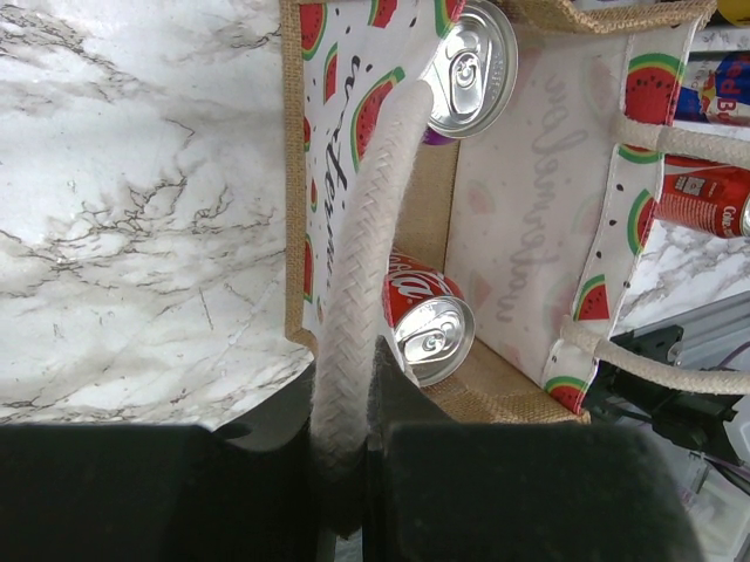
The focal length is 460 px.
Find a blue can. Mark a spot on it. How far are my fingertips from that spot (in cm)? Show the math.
Where the fingertips would meet: at (357, 344), depth ≈ 14.9 cm
Blue can: at (715, 93), depth ≈ 33.1 cm
Ahead = object depth − fingertip depth = 33.1 − 14.9 = 18.2 cm
Right of the fingertips ≈ 25.2 cm
Down from the fingertips ≈ -16.0 cm
Straight-line distance = √(ahead² + right² + down²) = √(18.2² + 25.2² + (-16.0)²) = 35.0 cm
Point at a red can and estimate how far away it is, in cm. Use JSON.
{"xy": [428, 313], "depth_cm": 23.4}
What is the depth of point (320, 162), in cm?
24.3
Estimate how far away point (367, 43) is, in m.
0.185
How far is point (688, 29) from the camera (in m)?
0.188
